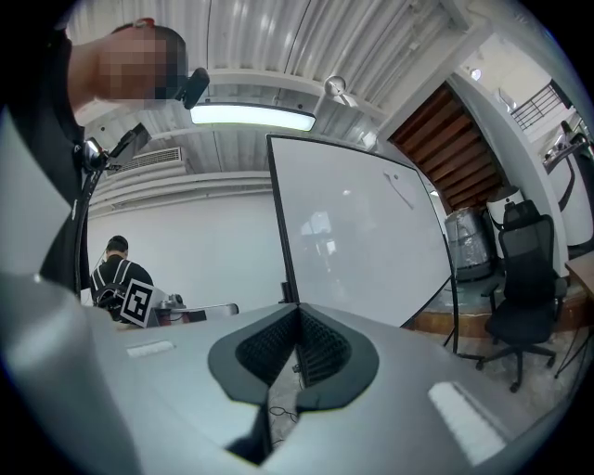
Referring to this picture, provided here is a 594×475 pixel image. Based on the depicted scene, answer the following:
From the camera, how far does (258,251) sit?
2046 mm

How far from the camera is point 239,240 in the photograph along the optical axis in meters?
2.007

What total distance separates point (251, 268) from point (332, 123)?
232.5 cm

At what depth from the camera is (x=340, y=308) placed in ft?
1.296

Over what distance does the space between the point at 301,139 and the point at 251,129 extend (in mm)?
1125

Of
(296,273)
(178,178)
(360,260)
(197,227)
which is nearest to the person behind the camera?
(296,273)

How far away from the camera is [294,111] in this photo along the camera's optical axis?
3.535ft

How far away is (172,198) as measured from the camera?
1766mm

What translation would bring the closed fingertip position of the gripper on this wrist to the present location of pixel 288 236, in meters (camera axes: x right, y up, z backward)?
(-0.024, 0.051, -0.303)

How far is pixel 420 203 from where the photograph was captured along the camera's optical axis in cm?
75.6

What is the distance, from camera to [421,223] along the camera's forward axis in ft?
2.262

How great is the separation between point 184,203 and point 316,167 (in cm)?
235.4

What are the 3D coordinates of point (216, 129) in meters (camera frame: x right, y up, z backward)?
(-0.882, 1.140, -1.163)

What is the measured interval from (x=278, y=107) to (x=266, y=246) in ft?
5.808

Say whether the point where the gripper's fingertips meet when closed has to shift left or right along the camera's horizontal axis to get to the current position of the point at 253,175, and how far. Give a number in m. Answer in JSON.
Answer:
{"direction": "left", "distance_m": 0.641}

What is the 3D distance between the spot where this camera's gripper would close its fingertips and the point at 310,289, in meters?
0.299

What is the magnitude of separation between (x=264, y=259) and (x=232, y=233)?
2.045 feet

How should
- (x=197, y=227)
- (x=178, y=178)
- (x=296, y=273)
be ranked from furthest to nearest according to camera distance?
(x=197, y=227) → (x=178, y=178) → (x=296, y=273)

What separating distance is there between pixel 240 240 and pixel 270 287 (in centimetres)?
81.9

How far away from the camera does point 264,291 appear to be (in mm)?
1903

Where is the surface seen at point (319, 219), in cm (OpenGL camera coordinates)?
(7.0, 5.3, -46.3)

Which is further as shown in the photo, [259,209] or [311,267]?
[259,209]

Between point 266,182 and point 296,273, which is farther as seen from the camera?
point 266,182

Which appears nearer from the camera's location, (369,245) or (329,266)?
(329,266)

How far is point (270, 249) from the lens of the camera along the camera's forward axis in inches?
83.26

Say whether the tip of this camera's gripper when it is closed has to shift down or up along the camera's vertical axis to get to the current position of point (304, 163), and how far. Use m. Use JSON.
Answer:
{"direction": "up", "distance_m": 0.336}

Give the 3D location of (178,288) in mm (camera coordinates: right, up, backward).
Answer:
(-1664, -745, -1517)
